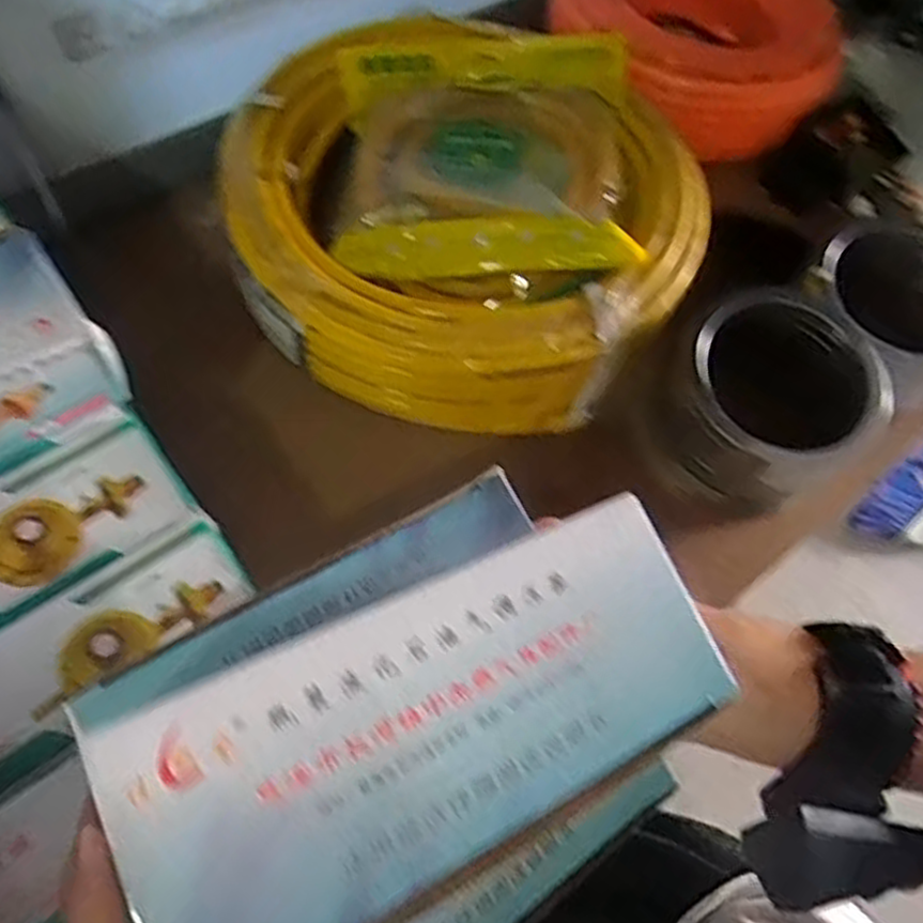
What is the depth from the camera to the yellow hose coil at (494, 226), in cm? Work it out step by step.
Edge pixels: (222, 223), (711, 223)
Actual size across the view ≈ 41.2 cm
Apparent size = 711 - 222 = 489 px
Focal length ≈ 800 px
Distance = focal length · actual size / apparent size = 800 · 41.2 / 489 = 67.4 cm
